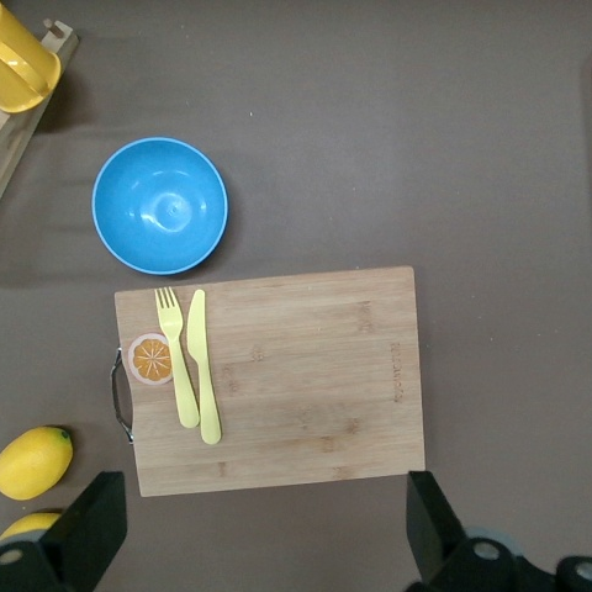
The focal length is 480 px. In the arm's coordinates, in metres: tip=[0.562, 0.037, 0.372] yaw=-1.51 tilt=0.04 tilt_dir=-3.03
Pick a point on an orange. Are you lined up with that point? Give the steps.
Orange: at (149, 354)
Where the gripper would land: (287, 314)
Error right in the image ≈ -0.152 m
Error up in the image ≈ -0.040 m
Image right, in the arm's axes = (cos(yaw), sin(yaw)) = (cos(-1.51), sin(-1.51)) = (0.061, -0.998)
Image up, in the arm's axes = (-sin(yaw), cos(yaw)) = (0.998, 0.061)
Move = error right * image right + error up * image up = -0.152 * (0.061, -0.998) + (-0.040) * (0.998, 0.061) = (-0.049, 0.149) m
Goal = tip + move = (0.562, 0.037) + (-0.049, 0.149) = (0.513, 0.186) m
Distance to move = sqrt((-0.049)^2 + 0.149^2) = 0.157 m
Lined up (within 0.02 m)? 0.157 >= 0.02, so no
